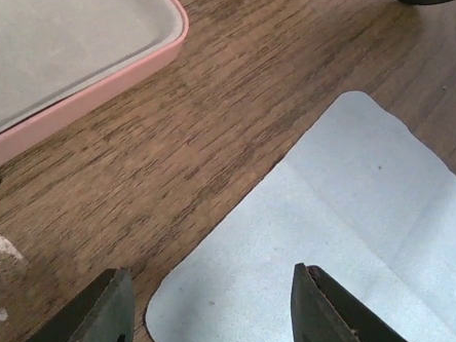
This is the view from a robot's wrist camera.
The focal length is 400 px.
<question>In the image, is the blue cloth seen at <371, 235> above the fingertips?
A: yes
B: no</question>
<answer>A</answer>
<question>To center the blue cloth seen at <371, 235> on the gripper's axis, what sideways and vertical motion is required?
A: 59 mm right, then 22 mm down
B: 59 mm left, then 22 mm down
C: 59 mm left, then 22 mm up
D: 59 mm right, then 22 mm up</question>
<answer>A</answer>
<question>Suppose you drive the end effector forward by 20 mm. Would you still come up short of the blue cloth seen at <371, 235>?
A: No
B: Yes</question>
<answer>B</answer>
